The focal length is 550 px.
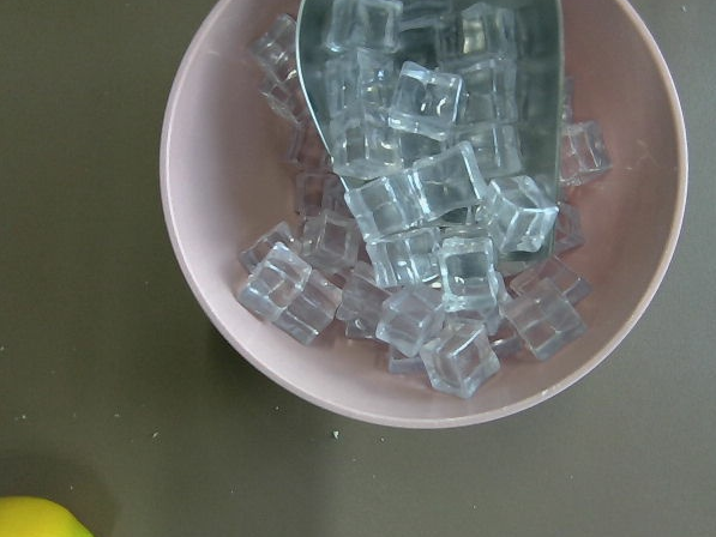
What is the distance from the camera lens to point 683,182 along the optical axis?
20.7 centimetres

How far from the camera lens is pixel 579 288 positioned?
9.52 inches

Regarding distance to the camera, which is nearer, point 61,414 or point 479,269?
point 479,269

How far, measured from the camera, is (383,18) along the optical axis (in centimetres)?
21.8

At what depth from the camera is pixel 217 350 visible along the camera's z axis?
0.309 metres

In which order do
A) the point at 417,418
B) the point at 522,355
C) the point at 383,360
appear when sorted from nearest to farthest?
the point at 417,418 < the point at 522,355 < the point at 383,360

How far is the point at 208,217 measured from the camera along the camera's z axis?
23.7 centimetres

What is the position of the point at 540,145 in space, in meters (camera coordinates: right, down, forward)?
(0.072, -0.049, 0.217)

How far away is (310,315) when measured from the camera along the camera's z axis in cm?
24.5

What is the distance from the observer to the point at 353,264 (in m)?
0.252

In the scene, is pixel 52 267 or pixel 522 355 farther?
pixel 52 267

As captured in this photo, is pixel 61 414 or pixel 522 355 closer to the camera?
pixel 522 355

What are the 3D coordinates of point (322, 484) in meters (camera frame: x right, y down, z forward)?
(-0.020, 0.119, 0.306)

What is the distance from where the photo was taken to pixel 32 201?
31.3 centimetres

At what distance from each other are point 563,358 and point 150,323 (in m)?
0.217

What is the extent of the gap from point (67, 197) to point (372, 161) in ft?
0.635

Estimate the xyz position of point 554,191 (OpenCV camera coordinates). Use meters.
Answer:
(0.077, -0.030, 0.216)

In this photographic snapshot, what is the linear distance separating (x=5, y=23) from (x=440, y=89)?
0.872 ft

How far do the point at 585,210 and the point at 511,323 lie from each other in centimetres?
7.3

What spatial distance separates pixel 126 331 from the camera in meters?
0.311

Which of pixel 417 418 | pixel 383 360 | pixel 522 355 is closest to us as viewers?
pixel 417 418

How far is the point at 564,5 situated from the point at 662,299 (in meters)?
0.170

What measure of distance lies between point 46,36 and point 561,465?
0.377 meters
